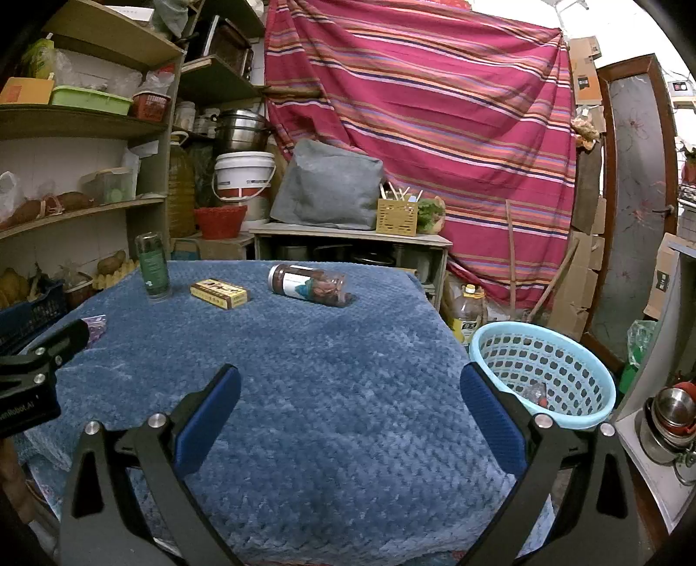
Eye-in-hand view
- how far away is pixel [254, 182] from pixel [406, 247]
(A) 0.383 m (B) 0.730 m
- B
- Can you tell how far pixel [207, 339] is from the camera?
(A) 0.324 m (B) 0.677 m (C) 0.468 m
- A
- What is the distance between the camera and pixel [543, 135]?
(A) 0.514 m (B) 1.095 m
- B
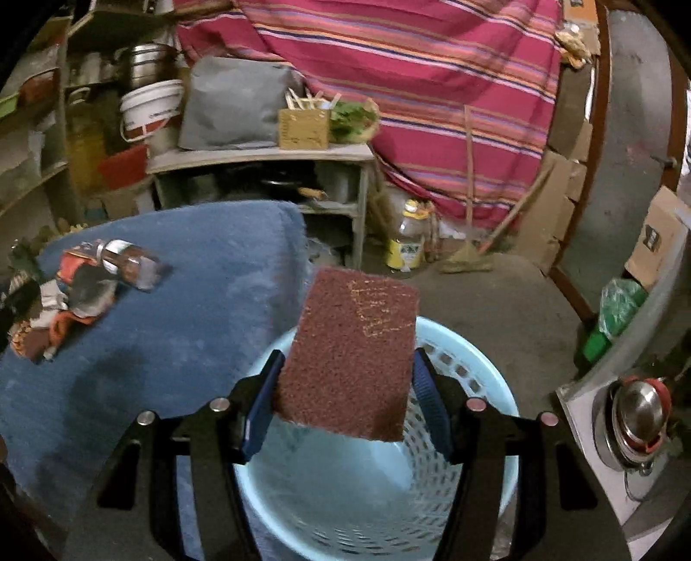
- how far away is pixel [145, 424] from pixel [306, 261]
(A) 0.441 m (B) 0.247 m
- A
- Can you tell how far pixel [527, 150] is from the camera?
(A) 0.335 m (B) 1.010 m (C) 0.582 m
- B
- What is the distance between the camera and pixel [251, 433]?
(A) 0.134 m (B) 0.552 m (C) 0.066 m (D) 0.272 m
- C
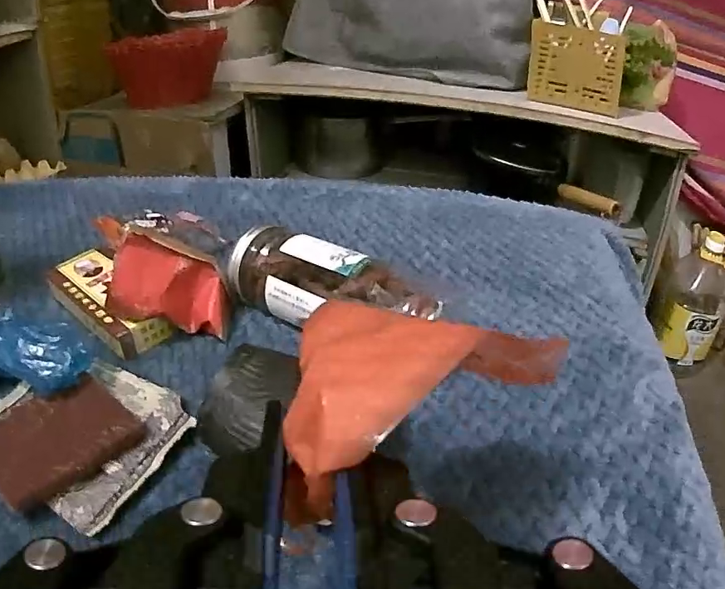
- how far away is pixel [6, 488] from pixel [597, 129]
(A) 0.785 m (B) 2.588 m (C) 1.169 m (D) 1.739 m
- A
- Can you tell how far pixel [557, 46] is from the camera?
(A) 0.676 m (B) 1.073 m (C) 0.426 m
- A
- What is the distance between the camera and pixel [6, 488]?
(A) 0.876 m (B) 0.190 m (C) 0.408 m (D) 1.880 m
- B
